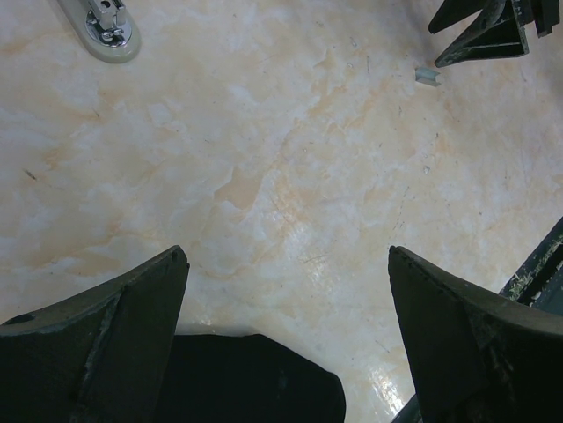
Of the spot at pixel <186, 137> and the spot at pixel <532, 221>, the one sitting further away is the spot at pixel <532, 221>.
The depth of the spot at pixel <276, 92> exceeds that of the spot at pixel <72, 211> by 7 cm.
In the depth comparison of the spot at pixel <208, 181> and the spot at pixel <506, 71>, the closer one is the spot at pixel <208, 181>.
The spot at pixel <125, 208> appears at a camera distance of 23 cm.
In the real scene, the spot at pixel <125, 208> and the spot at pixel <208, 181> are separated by 6 cm, point to point.
